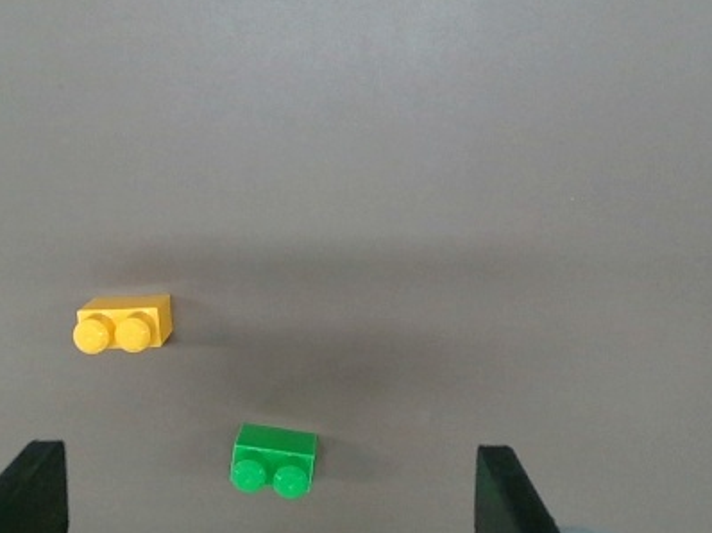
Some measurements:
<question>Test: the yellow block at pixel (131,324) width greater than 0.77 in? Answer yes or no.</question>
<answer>yes</answer>
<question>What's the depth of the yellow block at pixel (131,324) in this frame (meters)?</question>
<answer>~0.504 m</answer>
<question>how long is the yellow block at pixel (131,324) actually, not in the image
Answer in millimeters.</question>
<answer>~70 mm</answer>
